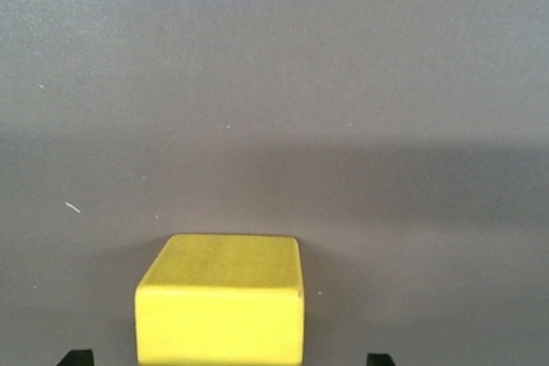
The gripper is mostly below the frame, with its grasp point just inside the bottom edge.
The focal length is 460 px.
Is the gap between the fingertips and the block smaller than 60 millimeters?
Yes.
